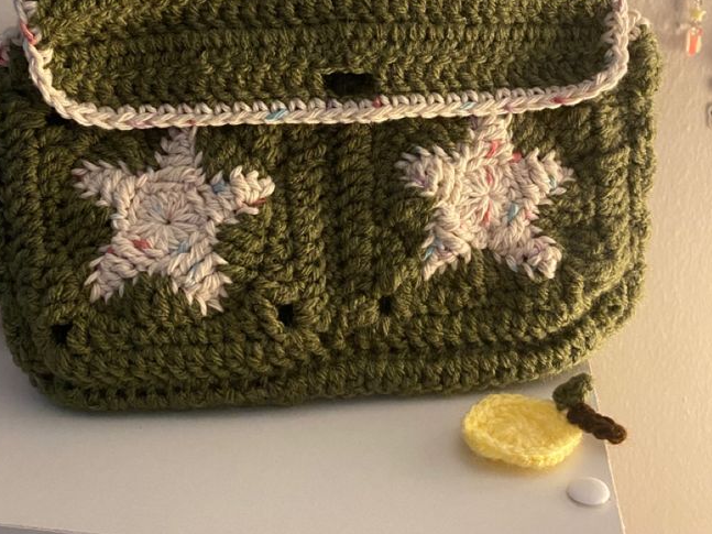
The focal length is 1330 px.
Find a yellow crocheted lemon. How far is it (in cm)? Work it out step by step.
Position in the image: (519, 431)
Opposite edges: (463, 421), (580, 440)
Apparent span = √((580 − 463)² + (440 − 421)²) = 119 px
Physical span ≈ 4.2 cm
Distance = focal length × physical span ÷ apparent span = 1330 × 4.2 ÷ 119 = 46.9 cm
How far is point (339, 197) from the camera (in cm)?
49.3
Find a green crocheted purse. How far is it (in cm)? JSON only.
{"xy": [309, 153], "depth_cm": 49.0}
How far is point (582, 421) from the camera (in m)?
0.471
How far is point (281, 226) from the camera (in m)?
0.490
